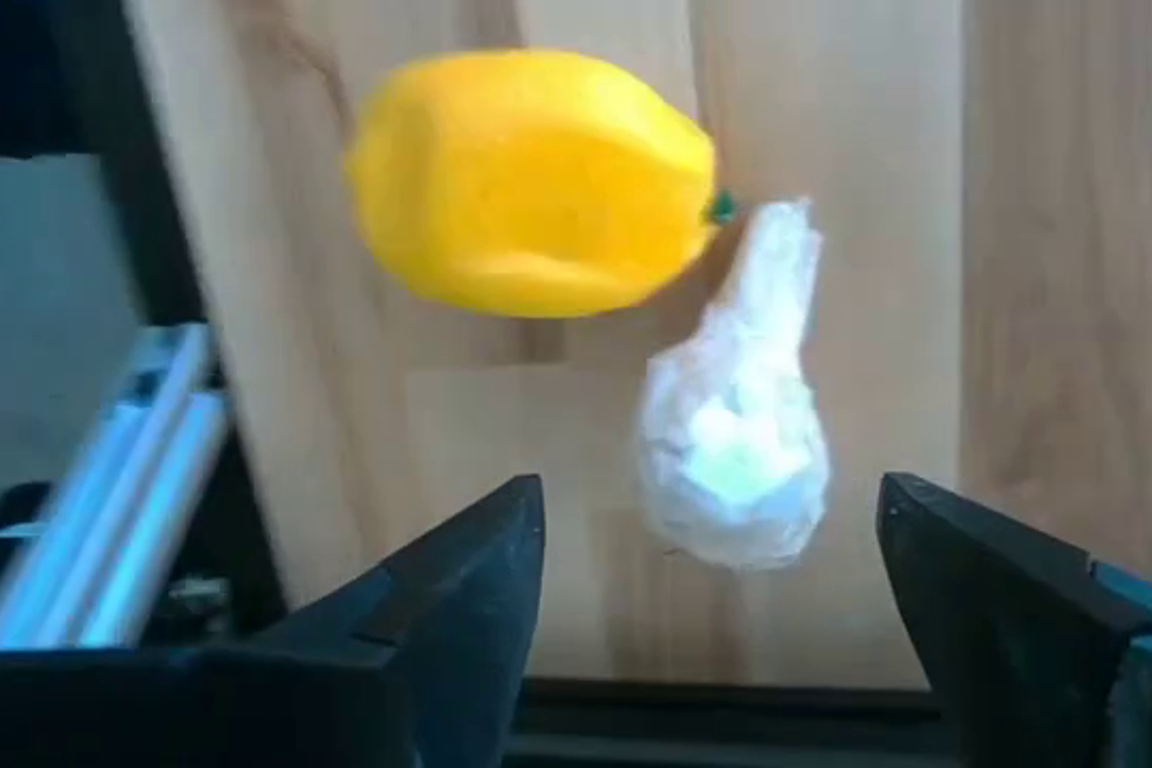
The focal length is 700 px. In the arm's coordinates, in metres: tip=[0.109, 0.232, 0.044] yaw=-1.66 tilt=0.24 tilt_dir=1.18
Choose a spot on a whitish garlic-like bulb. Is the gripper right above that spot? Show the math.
Whitish garlic-like bulb: pixel (737, 406)
Going straight down, the gripper lands at: (735, 477)
Error right in the picture ≈ -0.001 m
Error up in the picture ≈ 0.011 m
Picture right, in the arm's axes = (cos(yaw), sin(yaw)) = (cos(-1.66), sin(-1.66)) = (-0.089, -0.996)
Picture up, in the arm's axes = (-sin(yaw), cos(yaw)) = (0.996, -0.089)
Move = error right × picture right + error up × picture up = -0.001 × (-0.089, -0.996) + 0.011 × (0.996, -0.089) = (0.011, 0.000) m
Goal = tip + move = (0.109, 0.232) + (0.011, 0.000) = (0.120, 0.232) m
Distance to move = √(0.011² + 0.000²) = 0.011 m
Lined up (within 0.02 m)? 0.011 < 0.02, so yes
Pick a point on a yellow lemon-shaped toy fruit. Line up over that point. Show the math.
Yellow lemon-shaped toy fruit: pixel (532, 182)
Going straight down, the gripper lands at: (735, 477)
Error right in the picture ≈ -0.032 m
Error up in the picture ≈ 0.048 m
Picture right, in the arm's axes = (cos(yaw), sin(yaw)) = (cos(-1.66), sin(-1.66)) = (-0.089, -0.996)
Picture up, in the arm's axes = (-sin(yaw), cos(yaw)) = (0.996, -0.089)
Move = error right × picture right + error up × picture up = -0.032 × (-0.089, -0.996) + 0.048 × (0.996, -0.089) = (0.051, 0.028) m
Goal = tip + move = (0.109, 0.232) + (0.051, 0.028) = (0.160, 0.260) m
Distance to move = √(0.051² + 0.028²) = 0.058 m
Already lined up (within 0.02 m)? 0.058 ≥ 0.02, so no
